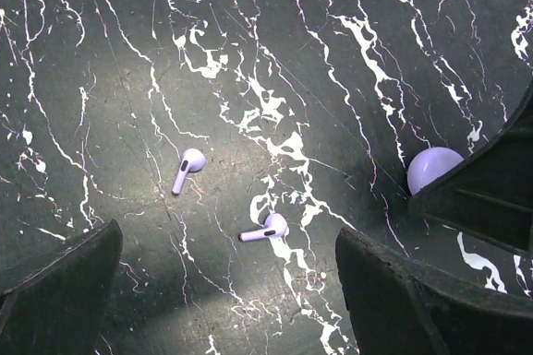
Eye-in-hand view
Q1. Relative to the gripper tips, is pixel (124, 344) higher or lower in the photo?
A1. In the photo, pixel (124, 344) appears lower than the gripper tips.

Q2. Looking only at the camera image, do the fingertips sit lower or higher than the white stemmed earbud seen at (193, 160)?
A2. The fingertips are lower in the camera image.

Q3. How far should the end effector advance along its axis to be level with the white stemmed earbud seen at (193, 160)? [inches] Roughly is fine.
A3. About 3 inches along the axis.

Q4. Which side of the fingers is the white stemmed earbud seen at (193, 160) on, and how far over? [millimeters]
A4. About 24 millimeters left.

